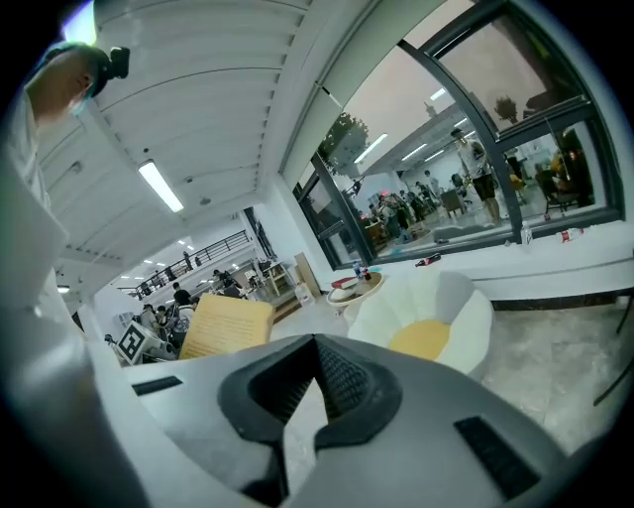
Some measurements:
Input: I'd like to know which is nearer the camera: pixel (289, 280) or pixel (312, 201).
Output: Pixel (312, 201), by the look of it.
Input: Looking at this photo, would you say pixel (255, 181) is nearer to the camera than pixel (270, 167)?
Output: no
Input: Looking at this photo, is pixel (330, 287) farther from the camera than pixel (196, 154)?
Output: yes
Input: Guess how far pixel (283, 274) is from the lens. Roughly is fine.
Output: Looks like 3.7 meters.
